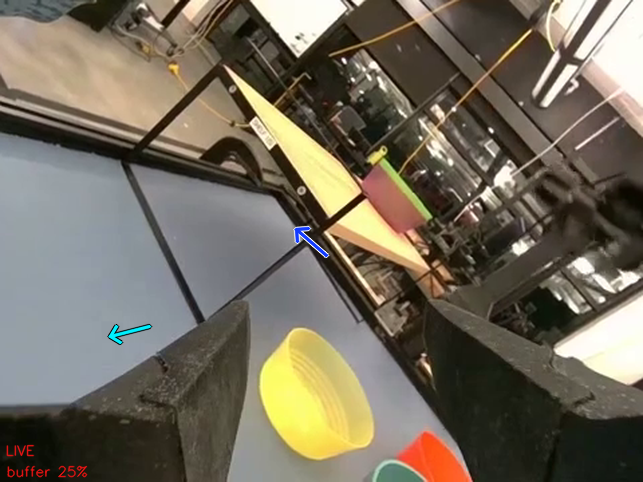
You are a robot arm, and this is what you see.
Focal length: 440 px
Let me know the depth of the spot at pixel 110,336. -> 301 millimeters
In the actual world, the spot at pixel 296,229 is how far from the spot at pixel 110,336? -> 552 millimeters
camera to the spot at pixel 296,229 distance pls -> 836 millimeters
